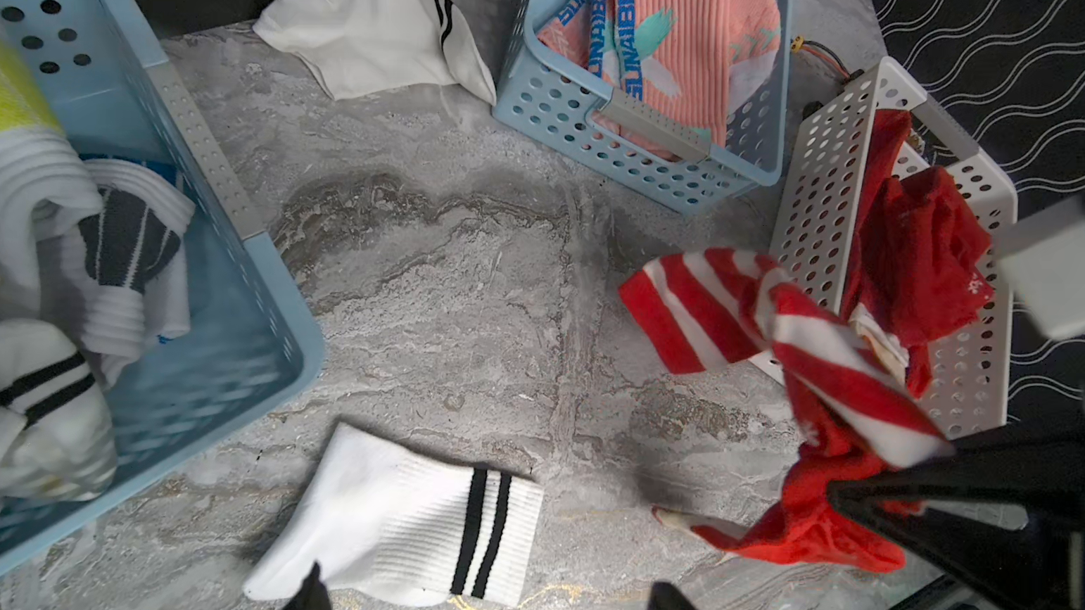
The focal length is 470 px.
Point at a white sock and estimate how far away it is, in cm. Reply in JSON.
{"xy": [414, 530], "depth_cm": 27.8}
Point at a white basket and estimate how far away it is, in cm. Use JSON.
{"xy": [963, 400], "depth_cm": 41.6}
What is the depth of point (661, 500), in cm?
35.4
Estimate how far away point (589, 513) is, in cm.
33.2
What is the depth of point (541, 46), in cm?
27.9
